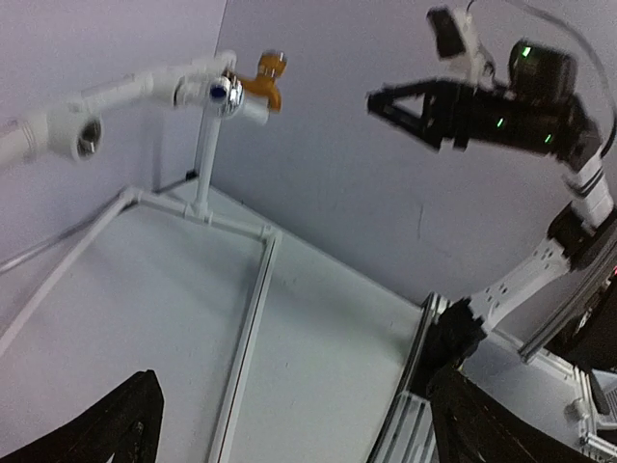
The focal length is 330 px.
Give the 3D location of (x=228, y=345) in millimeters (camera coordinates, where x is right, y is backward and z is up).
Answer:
(-117, -507, -197)

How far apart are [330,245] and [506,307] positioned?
1.536 ft

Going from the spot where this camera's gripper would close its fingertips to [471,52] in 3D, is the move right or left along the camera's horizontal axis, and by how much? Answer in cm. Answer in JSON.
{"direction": "right", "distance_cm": 16.1}

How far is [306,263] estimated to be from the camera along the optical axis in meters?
0.73

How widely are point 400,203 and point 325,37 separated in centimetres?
39.8

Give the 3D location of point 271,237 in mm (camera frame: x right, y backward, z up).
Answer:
(-65, -742, -28)

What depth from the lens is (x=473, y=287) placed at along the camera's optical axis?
697mm

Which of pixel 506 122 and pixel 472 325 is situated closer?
pixel 506 122

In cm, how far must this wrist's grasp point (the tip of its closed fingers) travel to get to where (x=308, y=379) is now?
45.0

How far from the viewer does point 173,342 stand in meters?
0.48

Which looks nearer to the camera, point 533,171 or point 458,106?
point 458,106

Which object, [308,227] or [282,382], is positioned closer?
[282,382]

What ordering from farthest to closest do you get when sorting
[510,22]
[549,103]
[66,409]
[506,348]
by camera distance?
1. [506,348]
2. [510,22]
3. [66,409]
4. [549,103]

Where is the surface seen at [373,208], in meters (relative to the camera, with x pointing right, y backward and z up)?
(0.167, -0.737, 0.038)

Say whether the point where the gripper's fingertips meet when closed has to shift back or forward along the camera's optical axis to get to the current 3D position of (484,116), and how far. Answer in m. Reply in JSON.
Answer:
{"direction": "forward", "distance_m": 0.164}

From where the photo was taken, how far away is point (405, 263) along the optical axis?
755 millimetres

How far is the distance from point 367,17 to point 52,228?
0.80 meters

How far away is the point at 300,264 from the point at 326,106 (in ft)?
1.16

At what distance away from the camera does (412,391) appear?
51.0cm

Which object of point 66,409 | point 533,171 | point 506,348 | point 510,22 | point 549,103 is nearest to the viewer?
point 549,103

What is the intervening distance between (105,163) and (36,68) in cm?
28.7

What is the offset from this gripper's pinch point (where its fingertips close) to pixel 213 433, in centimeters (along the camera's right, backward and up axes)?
(-12.0, -28.7, -23.5)

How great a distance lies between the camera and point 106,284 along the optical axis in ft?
1.70

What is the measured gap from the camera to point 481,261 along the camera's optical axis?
66.2 centimetres

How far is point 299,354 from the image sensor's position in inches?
20.92

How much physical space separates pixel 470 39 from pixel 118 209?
2.387ft

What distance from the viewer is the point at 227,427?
393 millimetres
